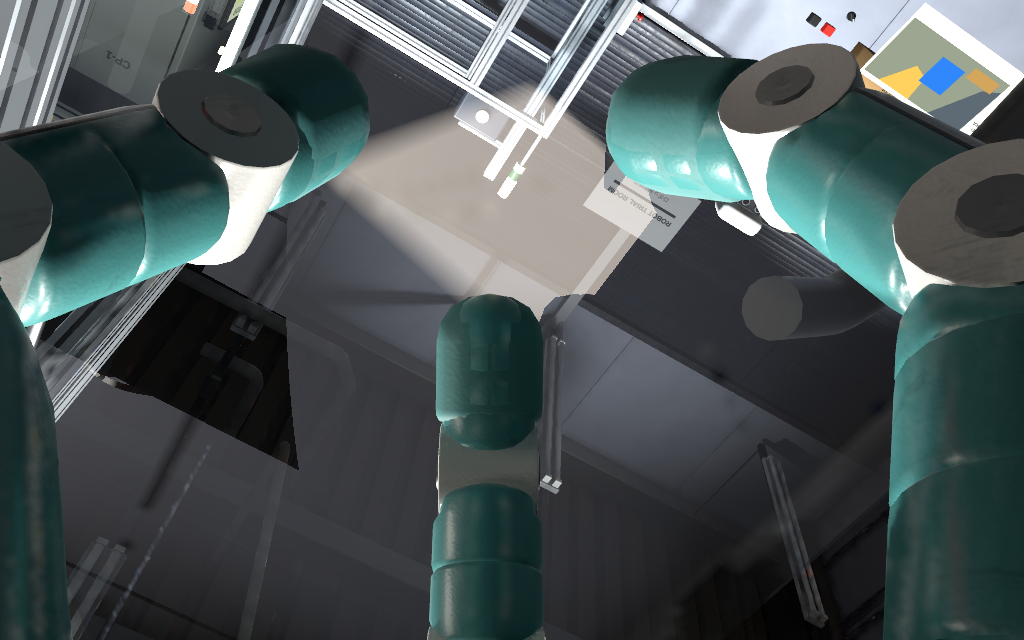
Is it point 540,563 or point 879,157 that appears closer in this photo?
point 879,157

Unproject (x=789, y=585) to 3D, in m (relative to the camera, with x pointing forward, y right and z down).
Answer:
(6.122, 1.910, 1.827)

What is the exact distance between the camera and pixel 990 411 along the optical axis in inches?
2.46

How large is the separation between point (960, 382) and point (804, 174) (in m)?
0.035

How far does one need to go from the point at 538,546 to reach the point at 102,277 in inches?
3.22

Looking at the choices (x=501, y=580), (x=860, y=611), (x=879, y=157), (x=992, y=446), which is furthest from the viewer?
(x=860, y=611)

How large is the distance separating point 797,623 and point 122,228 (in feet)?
21.032

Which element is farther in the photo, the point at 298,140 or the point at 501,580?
the point at 501,580

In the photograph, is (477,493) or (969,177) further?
(477,493)

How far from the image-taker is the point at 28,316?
8.1 centimetres

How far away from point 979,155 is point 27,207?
8.3cm

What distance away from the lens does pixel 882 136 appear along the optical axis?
0.088m

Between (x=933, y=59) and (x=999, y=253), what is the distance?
10.082ft

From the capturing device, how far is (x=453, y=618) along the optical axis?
0.434 ft

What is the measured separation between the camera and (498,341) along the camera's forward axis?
143 mm

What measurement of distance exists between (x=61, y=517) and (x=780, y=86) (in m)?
0.085

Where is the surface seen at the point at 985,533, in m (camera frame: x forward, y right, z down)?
(0.057, 0.031, 0.014)

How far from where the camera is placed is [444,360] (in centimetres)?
14.6

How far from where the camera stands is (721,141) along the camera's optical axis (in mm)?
107

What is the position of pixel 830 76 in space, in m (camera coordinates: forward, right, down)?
(0.099, 0.036, -0.027)

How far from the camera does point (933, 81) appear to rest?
2801 millimetres

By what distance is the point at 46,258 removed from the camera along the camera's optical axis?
78 mm

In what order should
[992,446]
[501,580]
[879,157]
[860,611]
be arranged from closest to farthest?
[992,446], [879,157], [501,580], [860,611]
